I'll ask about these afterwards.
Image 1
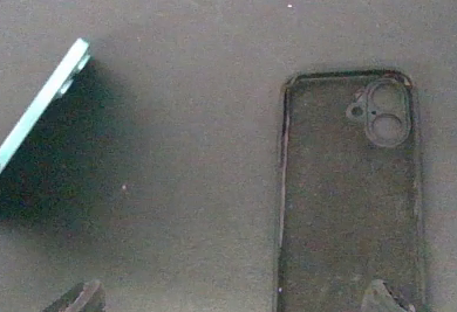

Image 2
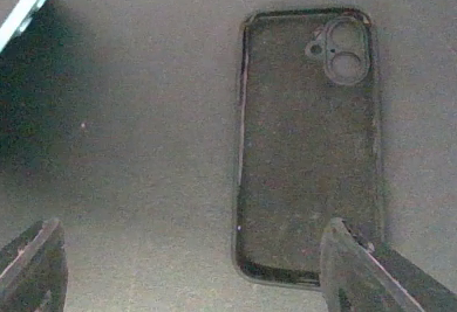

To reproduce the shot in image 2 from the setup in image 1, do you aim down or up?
down
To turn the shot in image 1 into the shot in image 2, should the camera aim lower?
yes
